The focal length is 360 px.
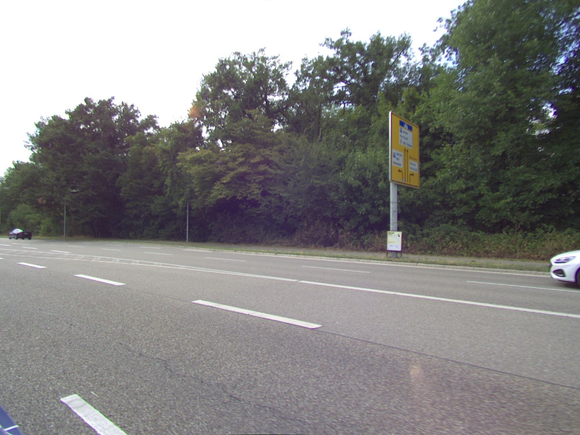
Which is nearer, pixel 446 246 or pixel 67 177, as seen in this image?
pixel 446 246

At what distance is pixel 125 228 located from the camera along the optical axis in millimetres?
47103

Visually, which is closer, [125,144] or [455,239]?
[455,239]

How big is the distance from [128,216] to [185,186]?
48.7 ft

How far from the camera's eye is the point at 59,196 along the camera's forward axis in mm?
40309

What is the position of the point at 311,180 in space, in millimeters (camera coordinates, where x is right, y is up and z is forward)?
(1336, 2308, 23177)

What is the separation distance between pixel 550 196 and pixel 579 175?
1621mm

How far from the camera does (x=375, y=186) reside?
73.4ft

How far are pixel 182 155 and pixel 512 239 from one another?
24.5 metres

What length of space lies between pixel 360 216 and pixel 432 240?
202 inches

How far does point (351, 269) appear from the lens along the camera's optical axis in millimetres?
13734

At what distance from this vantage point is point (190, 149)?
33.5 m

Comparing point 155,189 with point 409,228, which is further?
point 155,189

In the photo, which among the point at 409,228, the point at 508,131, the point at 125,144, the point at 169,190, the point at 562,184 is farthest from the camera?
the point at 125,144

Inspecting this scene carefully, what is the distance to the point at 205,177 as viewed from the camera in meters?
28.8

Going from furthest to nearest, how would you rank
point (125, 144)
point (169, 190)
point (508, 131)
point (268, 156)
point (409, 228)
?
point (125, 144) → point (169, 190) → point (268, 156) → point (409, 228) → point (508, 131)

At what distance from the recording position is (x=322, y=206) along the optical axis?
82.8 ft

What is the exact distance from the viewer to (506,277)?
11.5 metres

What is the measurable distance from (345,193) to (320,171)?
112 inches

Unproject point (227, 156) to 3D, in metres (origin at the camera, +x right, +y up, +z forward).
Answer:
(-5.12, 4.81, 29.06)

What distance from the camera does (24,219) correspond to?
6791cm

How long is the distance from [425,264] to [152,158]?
113ft

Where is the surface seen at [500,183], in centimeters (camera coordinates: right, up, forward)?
(1247, 195, 2229)
